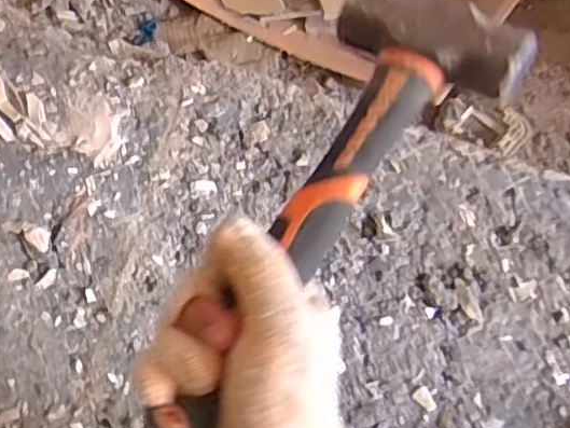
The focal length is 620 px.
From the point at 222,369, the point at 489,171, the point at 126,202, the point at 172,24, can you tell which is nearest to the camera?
the point at 222,369

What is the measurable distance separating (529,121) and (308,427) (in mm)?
552

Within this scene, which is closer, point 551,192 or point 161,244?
point 161,244

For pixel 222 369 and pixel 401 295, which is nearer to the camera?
pixel 222 369

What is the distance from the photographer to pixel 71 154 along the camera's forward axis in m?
0.544

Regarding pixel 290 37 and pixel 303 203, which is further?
pixel 290 37

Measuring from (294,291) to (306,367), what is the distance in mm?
35

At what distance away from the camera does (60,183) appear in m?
0.540

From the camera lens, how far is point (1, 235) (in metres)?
0.520

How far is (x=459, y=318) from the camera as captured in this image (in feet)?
1.953

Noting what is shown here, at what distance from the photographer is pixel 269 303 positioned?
0.306 meters

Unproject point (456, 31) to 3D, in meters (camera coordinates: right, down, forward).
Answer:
(0.090, -0.100, 0.350)

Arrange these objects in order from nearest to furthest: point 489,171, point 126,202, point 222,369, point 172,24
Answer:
point 222,369 < point 126,202 < point 489,171 < point 172,24

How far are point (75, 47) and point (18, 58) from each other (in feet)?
0.189

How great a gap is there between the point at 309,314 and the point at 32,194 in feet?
1.063

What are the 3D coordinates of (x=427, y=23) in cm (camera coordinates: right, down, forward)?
(7.6, -10.6, 35.4)

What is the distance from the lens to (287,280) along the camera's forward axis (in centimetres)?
31.6

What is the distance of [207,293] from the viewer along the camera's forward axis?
32.6 centimetres

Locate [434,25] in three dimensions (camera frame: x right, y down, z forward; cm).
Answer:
(8.0, -10.4, 35.3)

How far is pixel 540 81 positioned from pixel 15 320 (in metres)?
0.623

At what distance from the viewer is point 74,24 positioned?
659 mm

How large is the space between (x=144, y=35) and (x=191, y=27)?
0.054 metres

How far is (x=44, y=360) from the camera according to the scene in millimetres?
514
